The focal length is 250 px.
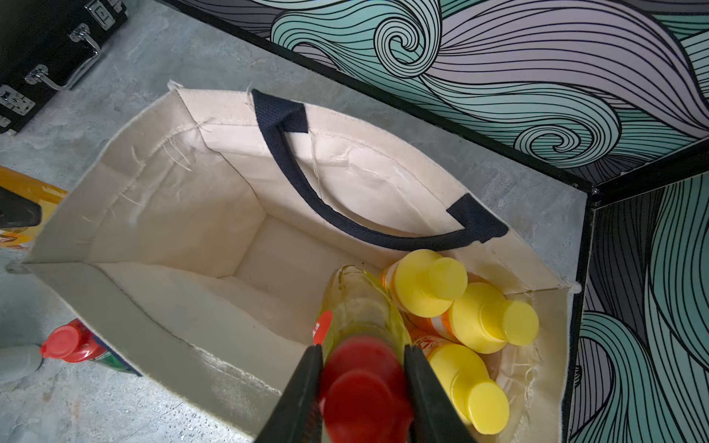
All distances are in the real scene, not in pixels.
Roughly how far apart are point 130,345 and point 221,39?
54.8 centimetres

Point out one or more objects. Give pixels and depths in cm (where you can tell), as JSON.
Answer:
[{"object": "cream shopping bag", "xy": [172, 215], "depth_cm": 23.2}, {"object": "yellow-green Fairy dish soap", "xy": [357, 307]}]

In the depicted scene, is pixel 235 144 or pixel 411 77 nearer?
pixel 235 144

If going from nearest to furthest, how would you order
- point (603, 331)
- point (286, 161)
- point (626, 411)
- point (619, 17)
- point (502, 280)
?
point (502, 280)
point (286, 161)
point (619, 17)
point (626, 411)
point (603, 331)

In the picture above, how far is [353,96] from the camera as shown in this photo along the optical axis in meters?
0.495

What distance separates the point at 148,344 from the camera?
6.10 inches

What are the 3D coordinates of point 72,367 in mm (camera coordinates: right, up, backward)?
(-388, -185, -333)

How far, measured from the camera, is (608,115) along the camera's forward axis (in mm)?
395

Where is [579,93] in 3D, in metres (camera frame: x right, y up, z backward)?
(0.339, 0.182, -0.386)

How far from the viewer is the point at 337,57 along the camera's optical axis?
20.05 inches

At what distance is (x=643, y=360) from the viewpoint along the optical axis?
0.362 metres

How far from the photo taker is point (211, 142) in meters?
0.225

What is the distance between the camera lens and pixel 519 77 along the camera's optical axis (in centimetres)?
40.3

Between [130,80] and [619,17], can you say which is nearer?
[619,17]

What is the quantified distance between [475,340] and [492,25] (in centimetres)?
40.2

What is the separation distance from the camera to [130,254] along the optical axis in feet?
0.661

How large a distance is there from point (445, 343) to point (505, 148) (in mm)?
454

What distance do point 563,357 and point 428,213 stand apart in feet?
0.424
